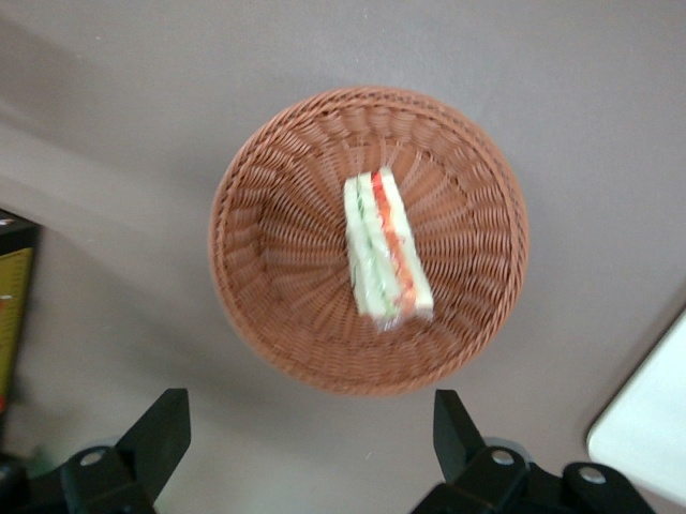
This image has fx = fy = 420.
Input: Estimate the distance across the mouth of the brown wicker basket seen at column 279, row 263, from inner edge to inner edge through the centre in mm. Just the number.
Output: 275
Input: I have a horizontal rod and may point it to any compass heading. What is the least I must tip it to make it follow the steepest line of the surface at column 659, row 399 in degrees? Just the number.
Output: 1
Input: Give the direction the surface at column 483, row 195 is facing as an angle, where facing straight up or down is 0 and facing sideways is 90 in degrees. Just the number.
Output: 60
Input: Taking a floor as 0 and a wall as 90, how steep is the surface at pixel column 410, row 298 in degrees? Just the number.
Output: 42
